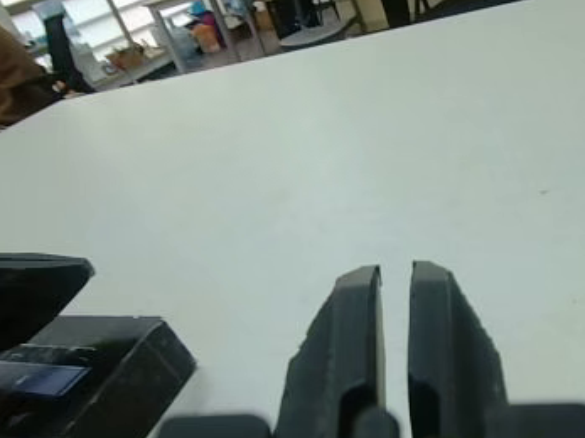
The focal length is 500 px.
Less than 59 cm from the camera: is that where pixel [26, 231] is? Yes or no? yes
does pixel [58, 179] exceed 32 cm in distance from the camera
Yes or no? yes
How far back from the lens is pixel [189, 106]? 63.6 cm
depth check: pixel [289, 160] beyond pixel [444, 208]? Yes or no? yes
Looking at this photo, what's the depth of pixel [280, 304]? 21.8 cm
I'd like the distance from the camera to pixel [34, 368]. 19.7 cm
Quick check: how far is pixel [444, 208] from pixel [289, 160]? 15.8 cm
